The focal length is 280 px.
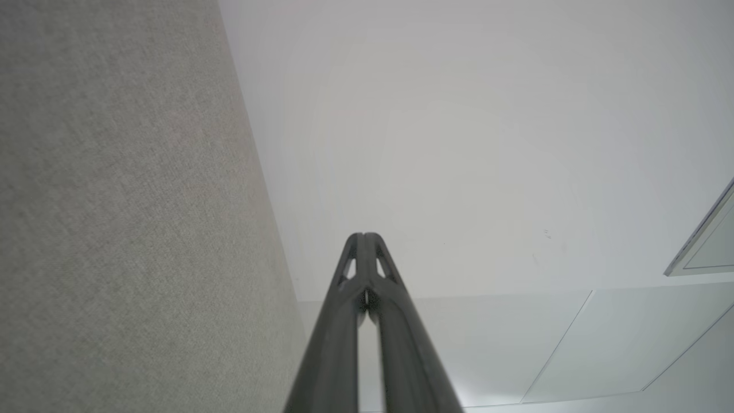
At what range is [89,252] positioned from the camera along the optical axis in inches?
5.59

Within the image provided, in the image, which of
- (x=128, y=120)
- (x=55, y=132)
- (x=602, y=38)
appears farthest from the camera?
(x=602, y=38)

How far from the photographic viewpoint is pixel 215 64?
28.8cm

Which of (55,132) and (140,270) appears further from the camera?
(140,270)

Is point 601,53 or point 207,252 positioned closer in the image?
point 207,252

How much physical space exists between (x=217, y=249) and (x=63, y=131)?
0.514 feet

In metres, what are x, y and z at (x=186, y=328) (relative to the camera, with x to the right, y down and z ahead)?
(-0.138, 0.102, 0.214)

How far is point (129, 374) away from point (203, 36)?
287 millimetres

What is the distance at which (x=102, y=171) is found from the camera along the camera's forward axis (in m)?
0.151

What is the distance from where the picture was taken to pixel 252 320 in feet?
1.112

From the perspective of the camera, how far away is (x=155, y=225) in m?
0.188

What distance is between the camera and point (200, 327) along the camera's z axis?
0.763 ft

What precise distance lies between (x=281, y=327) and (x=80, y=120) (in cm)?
41.0

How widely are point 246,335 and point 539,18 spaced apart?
593mm

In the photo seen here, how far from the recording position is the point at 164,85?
0.205 m

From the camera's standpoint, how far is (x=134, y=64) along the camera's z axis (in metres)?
0.176

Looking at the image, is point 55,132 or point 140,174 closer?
point 55,132

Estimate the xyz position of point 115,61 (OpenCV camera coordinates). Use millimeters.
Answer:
(-148, -81, 162)

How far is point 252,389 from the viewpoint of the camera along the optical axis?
33.2cm

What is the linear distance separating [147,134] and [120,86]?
1.27 inches

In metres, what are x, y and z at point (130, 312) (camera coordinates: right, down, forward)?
(-0.142, 0.071, 0.165)

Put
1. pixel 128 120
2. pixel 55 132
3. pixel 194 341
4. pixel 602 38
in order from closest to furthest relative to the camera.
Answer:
1. pixel 55 132
2. pixel 128 120
3. pixel 194 341
4. pixel 602 38

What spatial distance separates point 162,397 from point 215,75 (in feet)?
0.939
